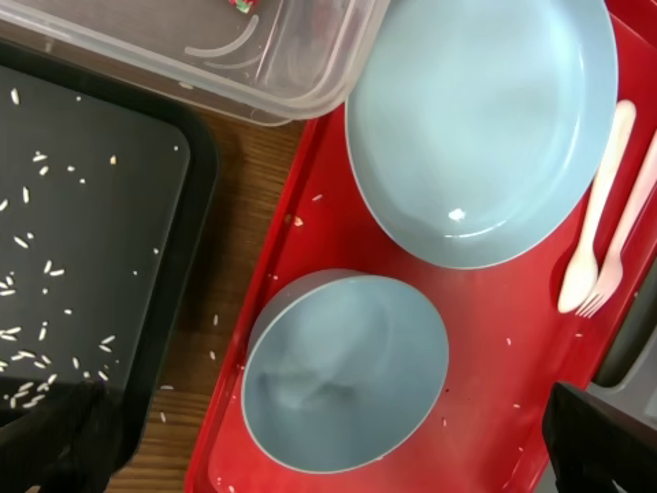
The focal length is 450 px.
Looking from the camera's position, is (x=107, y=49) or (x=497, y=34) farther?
(x=497, y=34)

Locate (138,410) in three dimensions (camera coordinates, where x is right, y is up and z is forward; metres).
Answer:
(-0.104, -0.090, 0.244)

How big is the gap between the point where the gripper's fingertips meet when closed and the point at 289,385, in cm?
19.4

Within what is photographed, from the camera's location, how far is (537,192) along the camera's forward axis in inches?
11.67

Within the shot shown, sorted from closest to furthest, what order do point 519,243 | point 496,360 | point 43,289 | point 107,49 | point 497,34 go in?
point 107,49, point 43,289, point 497,34, point 519,243, point 496,360

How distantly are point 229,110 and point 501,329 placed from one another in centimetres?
24.6

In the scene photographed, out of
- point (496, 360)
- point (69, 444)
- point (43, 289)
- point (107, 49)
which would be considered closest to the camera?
point (69, 444)

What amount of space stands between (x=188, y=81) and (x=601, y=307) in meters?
0.347

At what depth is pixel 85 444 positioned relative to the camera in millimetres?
84

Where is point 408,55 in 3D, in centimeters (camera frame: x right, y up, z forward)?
(4.4, 10.5, 24.4)

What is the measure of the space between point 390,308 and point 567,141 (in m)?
0.162

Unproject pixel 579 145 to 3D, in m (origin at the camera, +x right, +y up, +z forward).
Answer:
(0.166, 0.066, 0.290)

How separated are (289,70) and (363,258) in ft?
0.378

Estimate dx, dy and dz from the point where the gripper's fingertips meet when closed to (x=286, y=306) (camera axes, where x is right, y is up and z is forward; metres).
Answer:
(-0.023, 0.001, 0.150)

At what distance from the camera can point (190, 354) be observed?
0.254m

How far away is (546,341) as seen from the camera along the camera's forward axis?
0.351 m

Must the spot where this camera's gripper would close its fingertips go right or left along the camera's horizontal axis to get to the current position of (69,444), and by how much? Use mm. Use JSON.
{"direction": "left", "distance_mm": 46}

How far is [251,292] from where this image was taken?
0.254 meters

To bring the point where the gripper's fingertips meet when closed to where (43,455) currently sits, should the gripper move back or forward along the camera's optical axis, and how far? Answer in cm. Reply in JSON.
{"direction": "back", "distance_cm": 2.3}

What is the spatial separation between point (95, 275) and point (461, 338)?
0.788 feet

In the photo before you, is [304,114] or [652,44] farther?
[652,44]

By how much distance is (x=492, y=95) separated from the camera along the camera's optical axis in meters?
0.269

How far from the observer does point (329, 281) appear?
25.0 centimetres

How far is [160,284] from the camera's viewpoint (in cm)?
23.6

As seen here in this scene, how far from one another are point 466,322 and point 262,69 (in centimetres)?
21.6

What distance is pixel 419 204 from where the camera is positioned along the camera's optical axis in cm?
27.2

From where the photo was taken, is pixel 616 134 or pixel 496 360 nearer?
pixel 616 134
